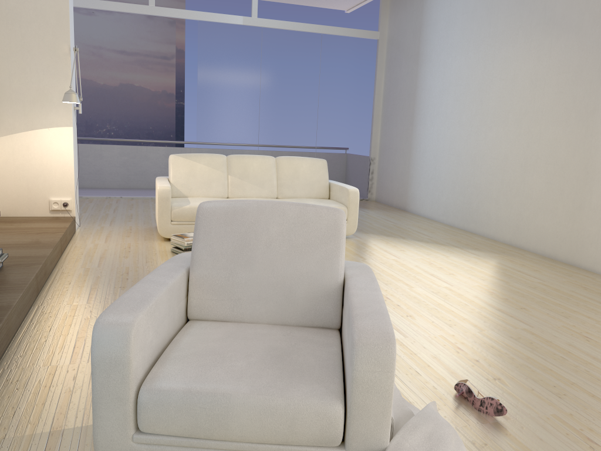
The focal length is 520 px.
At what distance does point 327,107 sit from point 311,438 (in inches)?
301

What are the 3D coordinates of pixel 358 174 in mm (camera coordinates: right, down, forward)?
(1015, -891, 9135)

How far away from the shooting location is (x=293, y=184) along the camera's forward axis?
6.09 metres

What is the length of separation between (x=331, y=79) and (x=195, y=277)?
7.16 meters

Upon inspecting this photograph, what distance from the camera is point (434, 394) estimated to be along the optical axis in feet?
7.80

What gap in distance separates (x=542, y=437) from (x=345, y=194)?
155 inches

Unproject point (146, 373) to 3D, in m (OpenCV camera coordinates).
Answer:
(-0.50, 0.48, 1.69)

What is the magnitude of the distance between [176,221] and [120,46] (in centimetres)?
952

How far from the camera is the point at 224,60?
8.12m

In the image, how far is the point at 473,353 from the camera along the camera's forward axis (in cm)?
285

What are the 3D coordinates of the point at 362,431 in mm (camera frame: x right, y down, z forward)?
(185, 616, 1555)

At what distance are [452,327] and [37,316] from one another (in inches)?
98.4

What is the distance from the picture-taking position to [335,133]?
8.87 metres

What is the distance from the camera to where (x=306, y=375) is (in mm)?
1665

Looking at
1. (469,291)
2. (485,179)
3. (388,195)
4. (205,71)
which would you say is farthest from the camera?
(388,195)

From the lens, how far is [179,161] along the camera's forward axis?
18.9ft

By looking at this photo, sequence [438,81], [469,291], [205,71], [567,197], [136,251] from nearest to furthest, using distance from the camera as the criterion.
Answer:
1. [469,291]
2. [136,251]
3. [567,197]
4. [438,81]
5. [205,71]

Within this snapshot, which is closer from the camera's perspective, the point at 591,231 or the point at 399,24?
the point at 591,231

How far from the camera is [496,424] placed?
2148mm

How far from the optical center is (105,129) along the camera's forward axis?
13.0 metres

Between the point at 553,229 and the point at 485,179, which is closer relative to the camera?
the point at 553,229

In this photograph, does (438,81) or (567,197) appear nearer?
(567,197)

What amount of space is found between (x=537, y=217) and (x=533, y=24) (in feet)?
6.70
